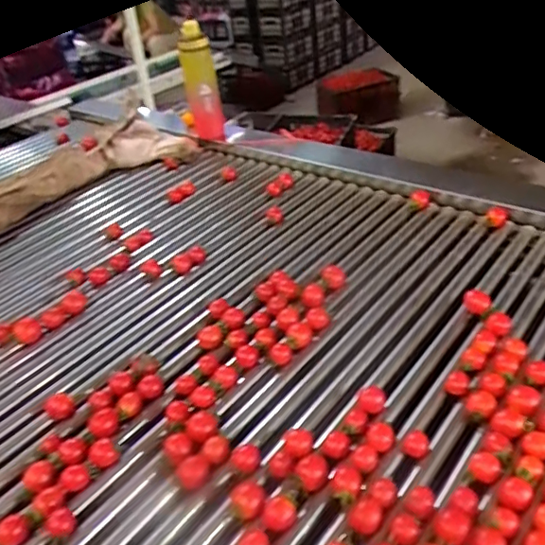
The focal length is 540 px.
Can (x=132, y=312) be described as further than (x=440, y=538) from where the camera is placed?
Yes

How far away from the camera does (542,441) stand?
19.71 inches

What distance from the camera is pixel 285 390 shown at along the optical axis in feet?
2.014

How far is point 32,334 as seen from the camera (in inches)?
28.00

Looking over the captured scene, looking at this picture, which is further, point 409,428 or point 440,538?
point 409,428

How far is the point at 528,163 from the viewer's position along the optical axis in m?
2.412

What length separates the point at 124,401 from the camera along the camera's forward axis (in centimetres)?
60.3

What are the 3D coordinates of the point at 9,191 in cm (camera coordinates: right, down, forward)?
(-44.1, -13.6, 90.1)

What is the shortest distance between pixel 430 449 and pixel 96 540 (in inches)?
12.83

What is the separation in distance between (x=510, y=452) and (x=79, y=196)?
812mm

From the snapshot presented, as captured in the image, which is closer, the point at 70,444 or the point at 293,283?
the point at 70,444

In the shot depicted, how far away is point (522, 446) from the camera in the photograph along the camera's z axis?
50.2 centimetres

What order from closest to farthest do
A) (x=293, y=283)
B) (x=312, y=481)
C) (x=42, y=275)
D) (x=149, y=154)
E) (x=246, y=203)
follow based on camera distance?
(x=312, y=481) → (x=293, y=283) → (x=42, y=275) → (x=246, y=203) → (x=149, y=154)

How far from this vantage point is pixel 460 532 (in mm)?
442

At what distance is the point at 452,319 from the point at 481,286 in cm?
7.6

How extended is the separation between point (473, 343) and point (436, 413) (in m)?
0.103

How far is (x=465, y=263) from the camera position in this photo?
0.750 meters

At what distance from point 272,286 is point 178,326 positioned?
13.8cm

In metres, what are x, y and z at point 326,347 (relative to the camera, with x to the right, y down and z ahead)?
(0.066, 0.092, 0.656)

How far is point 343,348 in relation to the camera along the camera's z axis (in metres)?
0.653

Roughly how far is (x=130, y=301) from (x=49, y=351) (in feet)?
0.415

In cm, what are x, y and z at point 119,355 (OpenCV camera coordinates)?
(-19.5, 10.6, 68.6)

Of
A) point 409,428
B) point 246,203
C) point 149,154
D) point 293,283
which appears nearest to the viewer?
point 409,428
